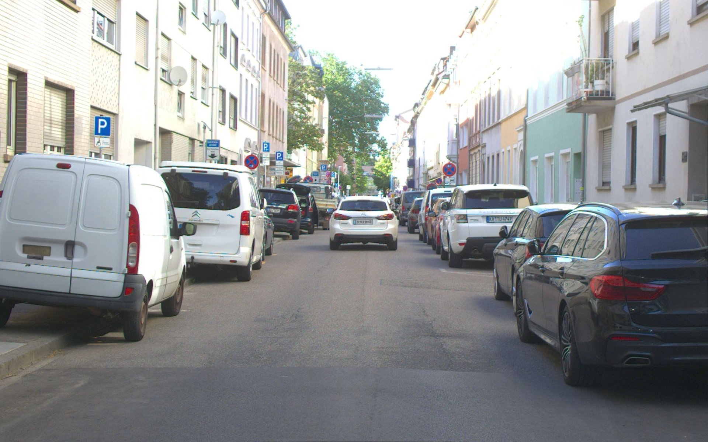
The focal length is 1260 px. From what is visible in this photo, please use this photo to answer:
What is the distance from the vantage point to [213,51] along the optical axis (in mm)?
45815

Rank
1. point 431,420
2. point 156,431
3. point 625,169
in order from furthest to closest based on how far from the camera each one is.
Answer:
point 625,169, point 431,420, point 156,431

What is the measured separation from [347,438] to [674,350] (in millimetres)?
2719

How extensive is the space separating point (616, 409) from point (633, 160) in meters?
20.4

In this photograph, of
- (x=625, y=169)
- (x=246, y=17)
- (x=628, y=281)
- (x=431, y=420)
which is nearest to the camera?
(x=431, y=420)

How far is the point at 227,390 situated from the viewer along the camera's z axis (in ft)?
31.6

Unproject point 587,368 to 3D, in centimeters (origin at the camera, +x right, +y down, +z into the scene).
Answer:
(183, 118, 982)

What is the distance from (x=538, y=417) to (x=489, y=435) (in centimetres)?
90

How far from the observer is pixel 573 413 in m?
9.05

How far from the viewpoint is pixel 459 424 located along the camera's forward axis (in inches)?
337

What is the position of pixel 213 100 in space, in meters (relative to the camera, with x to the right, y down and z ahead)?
(-5.02, -4.21, 45.96)

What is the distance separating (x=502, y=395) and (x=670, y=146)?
1726cm

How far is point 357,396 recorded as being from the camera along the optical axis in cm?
947

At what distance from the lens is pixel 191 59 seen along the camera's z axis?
4093 centimetres

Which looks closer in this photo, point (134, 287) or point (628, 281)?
point (628, 281)

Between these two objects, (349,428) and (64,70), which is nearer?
(349,428)

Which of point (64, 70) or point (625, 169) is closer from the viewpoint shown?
point (64, 70)

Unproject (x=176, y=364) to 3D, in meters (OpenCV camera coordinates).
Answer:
(-1.55, 1.30, 11.16)

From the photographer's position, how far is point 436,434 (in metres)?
8.13

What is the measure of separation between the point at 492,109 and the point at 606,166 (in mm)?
33075

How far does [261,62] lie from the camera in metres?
62.3

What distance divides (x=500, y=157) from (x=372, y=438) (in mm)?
55393

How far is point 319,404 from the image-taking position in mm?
9101
